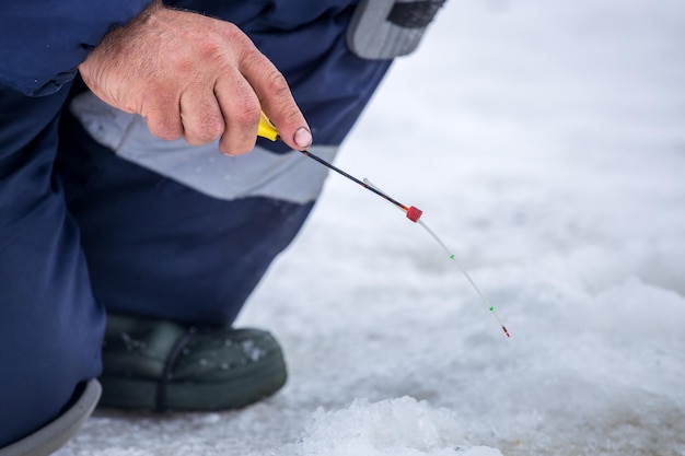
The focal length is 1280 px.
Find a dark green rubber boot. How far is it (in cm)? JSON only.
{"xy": [187, 365], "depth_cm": 114.2}
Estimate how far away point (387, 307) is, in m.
1.458
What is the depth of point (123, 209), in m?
1.110
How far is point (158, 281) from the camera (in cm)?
115.3
